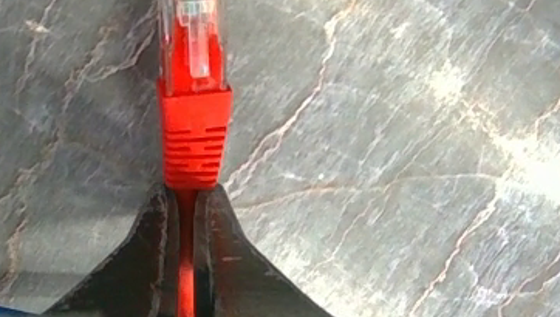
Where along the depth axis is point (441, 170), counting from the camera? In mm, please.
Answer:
177 mm
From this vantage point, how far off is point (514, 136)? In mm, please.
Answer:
181 mm
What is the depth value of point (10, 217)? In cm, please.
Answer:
14.0 cm
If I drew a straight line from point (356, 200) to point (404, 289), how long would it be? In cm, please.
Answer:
3.6 cm
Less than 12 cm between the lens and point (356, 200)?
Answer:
no
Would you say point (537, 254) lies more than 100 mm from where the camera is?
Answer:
yes
